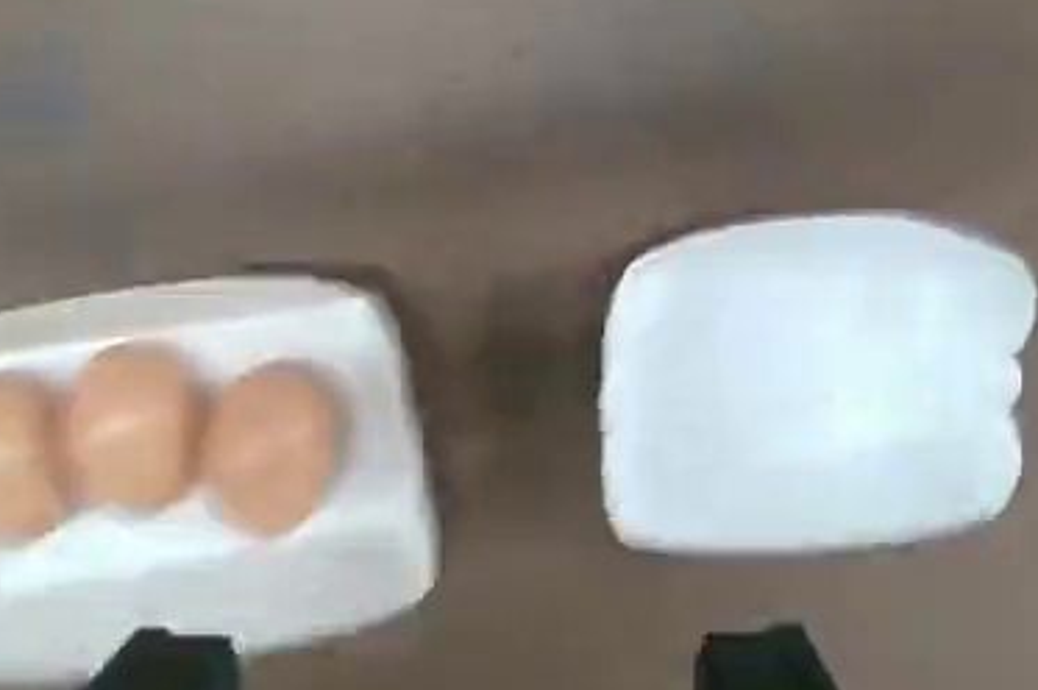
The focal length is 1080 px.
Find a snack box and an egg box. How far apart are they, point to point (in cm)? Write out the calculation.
Snack box: at (816, 379), depth ≈ 36.6 cm
Egg box: at (134, 463), depth ≈ 33.8 cm
Offset across the image ≈ 22.3 cm
Depth offset = 36.6 - 33.8 = 2.8 cm
Straight-line distance = √(offset across the image² + depth offset²) = √(22.3² + 2.8²) = 22.5 cm
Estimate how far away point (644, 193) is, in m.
0.37
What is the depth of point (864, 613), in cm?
42.3
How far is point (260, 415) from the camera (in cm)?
34.5
